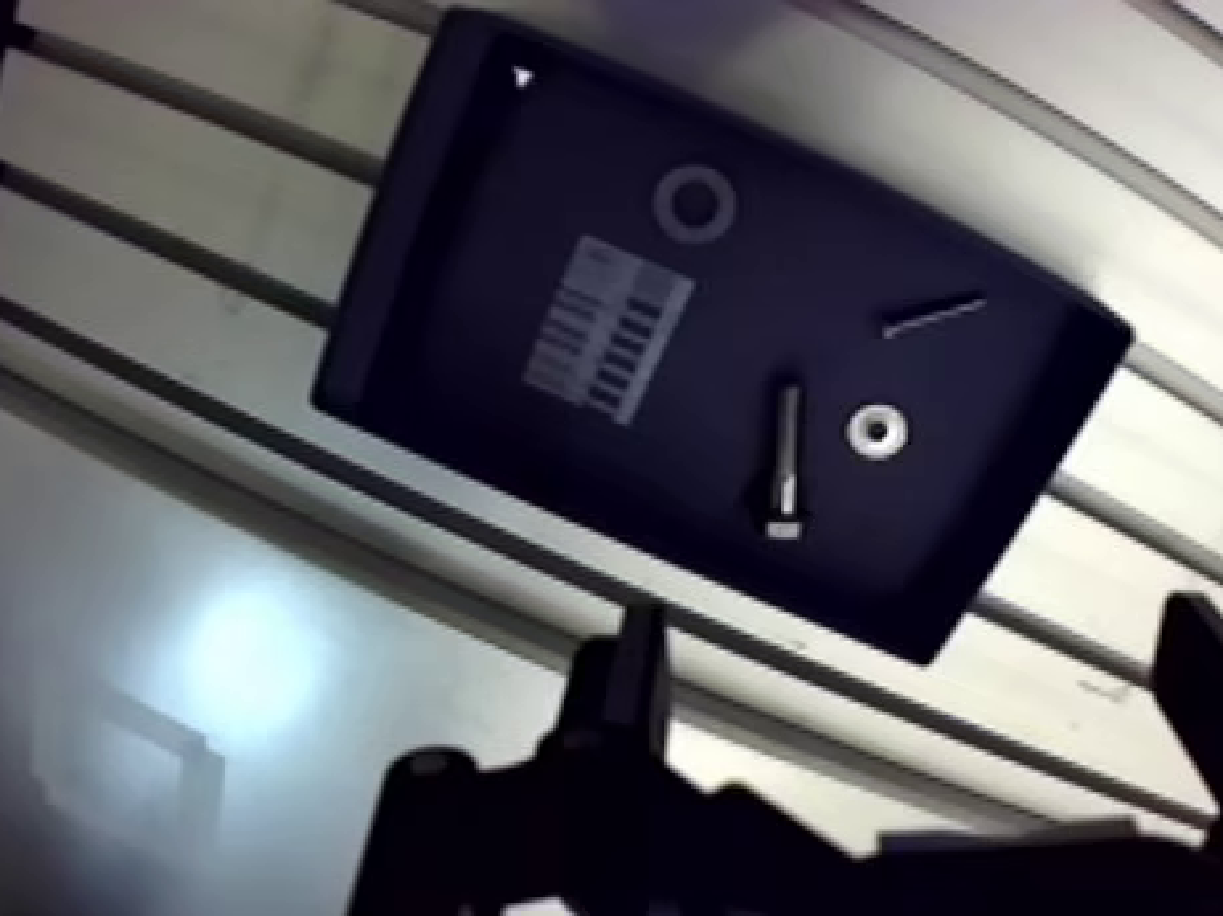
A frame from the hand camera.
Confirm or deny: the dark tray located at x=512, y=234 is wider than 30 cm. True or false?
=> false
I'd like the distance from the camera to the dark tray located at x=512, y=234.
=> 28.6 cm
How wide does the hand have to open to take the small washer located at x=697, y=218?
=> 2.3 cm
